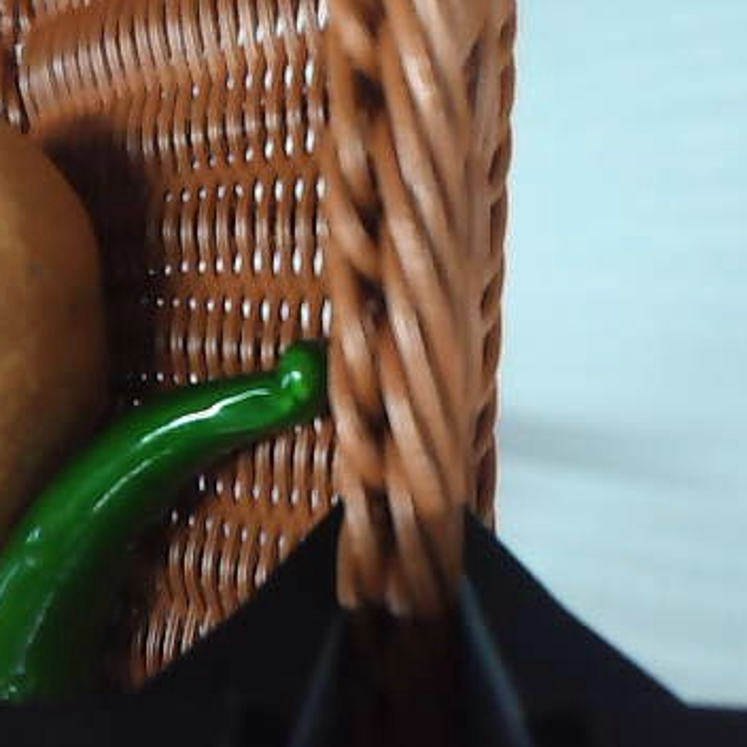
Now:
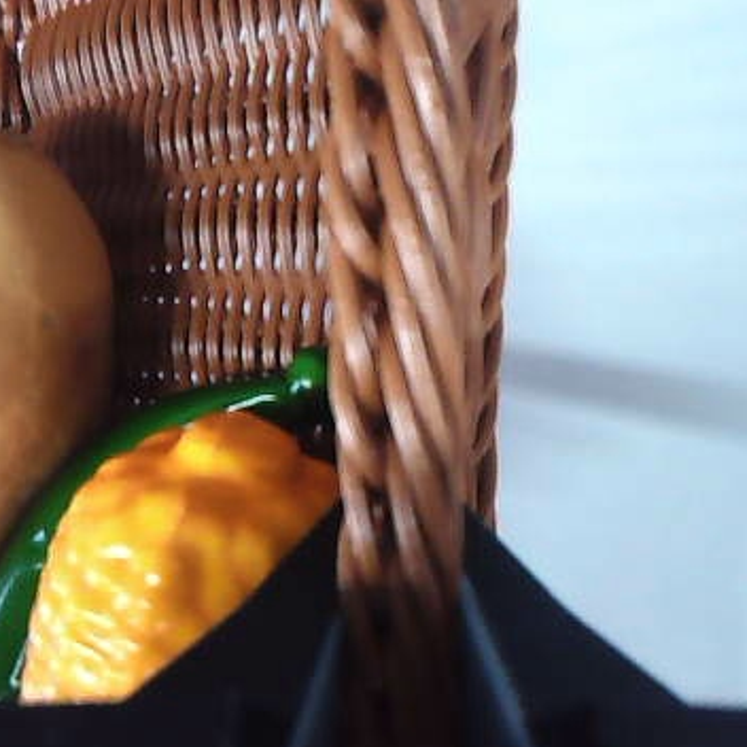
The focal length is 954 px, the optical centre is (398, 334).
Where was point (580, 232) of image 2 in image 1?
hidden
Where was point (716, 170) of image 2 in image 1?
[519, 327]
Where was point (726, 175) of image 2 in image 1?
[525, 330]
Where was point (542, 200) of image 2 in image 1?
hidden
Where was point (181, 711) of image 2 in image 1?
on the gripper
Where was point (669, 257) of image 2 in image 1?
hidden
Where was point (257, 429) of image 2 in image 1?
moved
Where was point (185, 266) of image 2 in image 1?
moved
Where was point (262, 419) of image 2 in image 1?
moved
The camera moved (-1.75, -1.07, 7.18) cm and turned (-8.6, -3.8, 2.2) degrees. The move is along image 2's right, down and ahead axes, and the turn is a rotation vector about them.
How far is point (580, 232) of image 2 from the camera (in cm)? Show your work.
In image 1: hidden, so can't triangulate
Estimated depth ≈ 24.7 cm
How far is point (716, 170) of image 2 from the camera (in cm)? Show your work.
In image 1: (519, 327)
Lens distortion: small
Corrected for the turn = (519, 327) rotated by (8.6, 3.8, -2.2) degrees = (583, 176)
Parallax in x = 583 - 716 = -133 px
Pixels from centre = 583 - 398 = 185 px
Depth = (focal length × move right - pixels from centre × move ahead) / parallax = (954 × (-1.75) - 185 × 7.18) / (-133) = (-1669.5 - 1328.3) / (-133) = -2997.8 / (-133) = 22.5 cm
